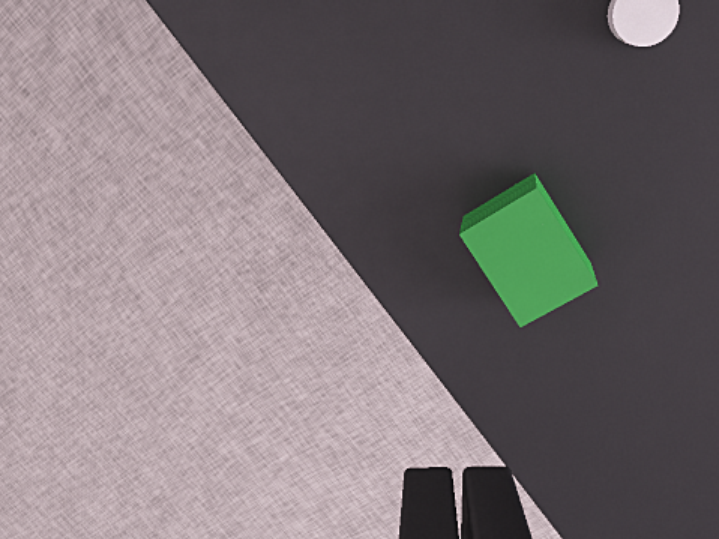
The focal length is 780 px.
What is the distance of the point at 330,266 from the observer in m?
1.441

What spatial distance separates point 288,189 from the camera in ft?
4.624

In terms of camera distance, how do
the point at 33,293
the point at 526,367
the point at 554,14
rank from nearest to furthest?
the point at 554,14 → the point at 526,367 → the point at 33,293

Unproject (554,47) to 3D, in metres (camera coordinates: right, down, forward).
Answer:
(0.099, -0.112, 0.390)

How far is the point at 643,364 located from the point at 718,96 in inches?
5.89

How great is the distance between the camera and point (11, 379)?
1.653 meters

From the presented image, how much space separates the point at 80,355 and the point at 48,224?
27.6cm

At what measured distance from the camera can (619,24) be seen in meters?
0.362

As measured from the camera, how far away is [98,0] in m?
1.365

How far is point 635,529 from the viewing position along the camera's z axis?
1.531 ft

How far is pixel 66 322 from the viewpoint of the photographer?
1584 millimetres

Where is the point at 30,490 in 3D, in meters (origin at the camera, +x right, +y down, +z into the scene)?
(-0.726, 0.488, 1.739)

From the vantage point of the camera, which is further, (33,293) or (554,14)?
(33,293)

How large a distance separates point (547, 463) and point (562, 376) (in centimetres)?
5.8

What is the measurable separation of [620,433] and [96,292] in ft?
4.230

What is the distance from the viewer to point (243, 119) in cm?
43.1

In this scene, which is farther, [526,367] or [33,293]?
[33,293]

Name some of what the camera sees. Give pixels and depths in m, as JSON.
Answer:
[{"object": "cylinder", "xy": [643, 20], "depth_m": 0.359}, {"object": "block", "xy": [527, 251], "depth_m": 0.387}]
